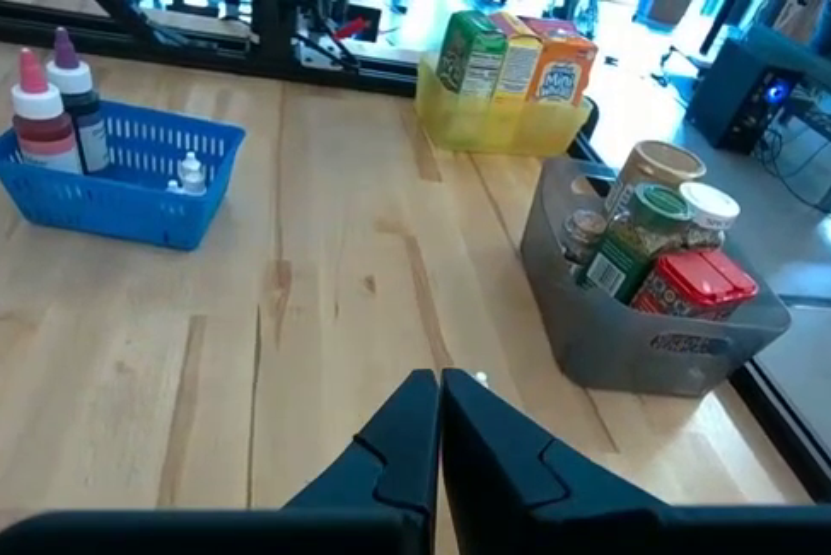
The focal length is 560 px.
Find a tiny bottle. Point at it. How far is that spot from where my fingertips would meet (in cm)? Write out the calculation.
Where the fingertips would meet: at (450, 398), depth: about 10.9 cm
Tiny bottle: at (41, 120), depth: about 35.8 cm
Forward = object depth - fingertip depth = 35.8 - 10.9 = 24.9 cm
Right of the fingertips: about -24.2 cm
Down from the fingertips: about -13.8 cm
Straight-line distance = sqrt(forward^2 + right^2 + down^2) = sqrt(24.9^2 + (-24.2)^2 + (-13.8)^2) = 37.4 cm
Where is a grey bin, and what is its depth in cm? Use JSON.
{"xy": [610, 340], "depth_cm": 36.2}
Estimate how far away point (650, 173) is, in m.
0.43
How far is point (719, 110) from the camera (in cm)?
319.1
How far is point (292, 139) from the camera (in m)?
0.58
